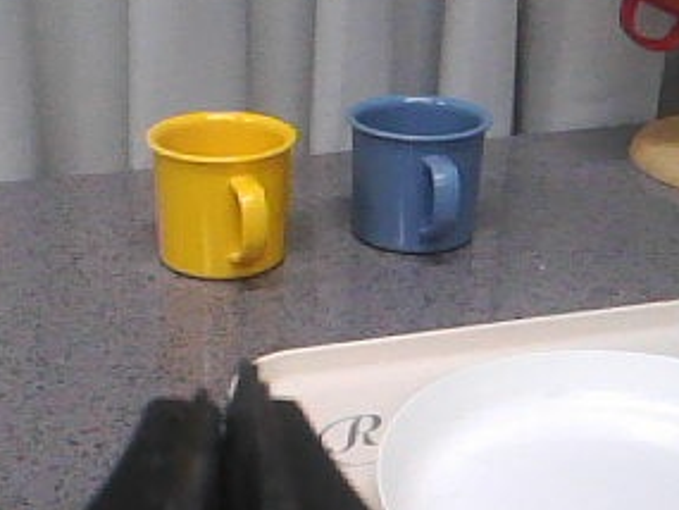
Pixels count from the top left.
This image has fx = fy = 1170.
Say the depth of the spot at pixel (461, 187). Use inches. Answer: 24
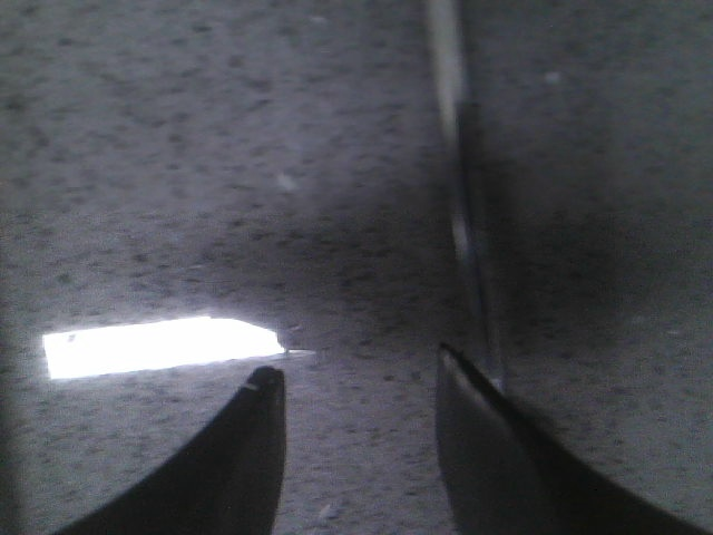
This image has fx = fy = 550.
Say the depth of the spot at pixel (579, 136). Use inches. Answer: 7
